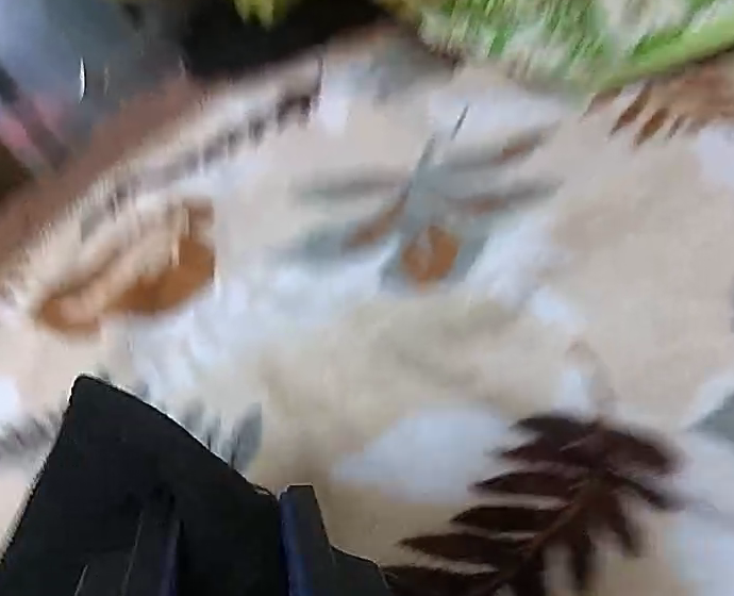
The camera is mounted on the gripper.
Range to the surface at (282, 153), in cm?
Somewhere near 43.3 cm.

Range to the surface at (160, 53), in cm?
Somewhere near 101.3 cm.

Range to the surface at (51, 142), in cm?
Somewhere near 92.3 cm.

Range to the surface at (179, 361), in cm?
Somewhere near 30.8 cm.

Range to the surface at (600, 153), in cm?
Somewhere near 30.9 cm.

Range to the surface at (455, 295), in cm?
Somewhere near 26.0 cm.

